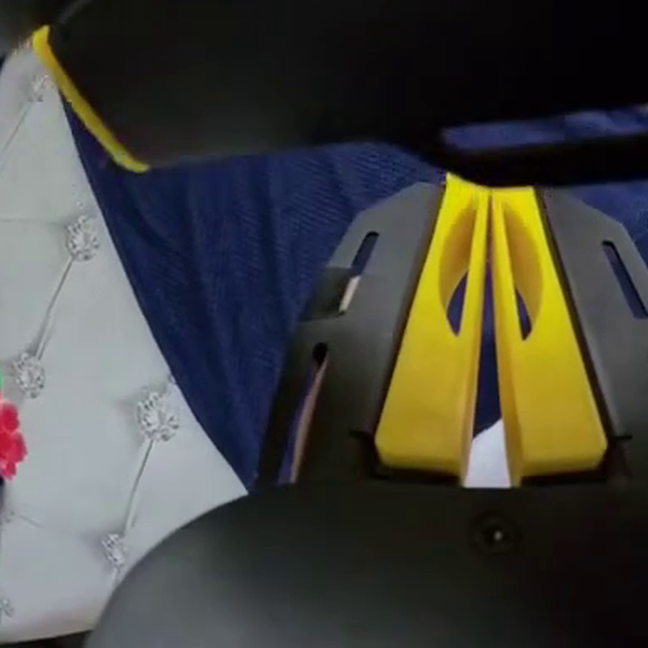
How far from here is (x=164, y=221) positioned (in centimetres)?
38.5

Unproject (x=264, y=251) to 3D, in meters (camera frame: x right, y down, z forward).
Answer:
(-0.047, -0.054, 0.371)

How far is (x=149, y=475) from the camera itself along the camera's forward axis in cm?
39.2

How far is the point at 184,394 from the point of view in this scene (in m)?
0.39

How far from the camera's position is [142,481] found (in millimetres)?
393

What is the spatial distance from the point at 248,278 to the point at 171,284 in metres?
0.07

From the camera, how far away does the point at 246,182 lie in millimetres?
373

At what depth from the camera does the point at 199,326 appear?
381 mm

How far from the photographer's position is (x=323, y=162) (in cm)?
36.6

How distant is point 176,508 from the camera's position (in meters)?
0.39

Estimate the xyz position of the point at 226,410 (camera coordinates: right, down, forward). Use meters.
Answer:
(-0.077, 0.067, 0.377)

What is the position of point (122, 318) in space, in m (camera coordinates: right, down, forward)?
(-0.168, 0.004, 0.396)

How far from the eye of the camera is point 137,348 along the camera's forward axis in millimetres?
394
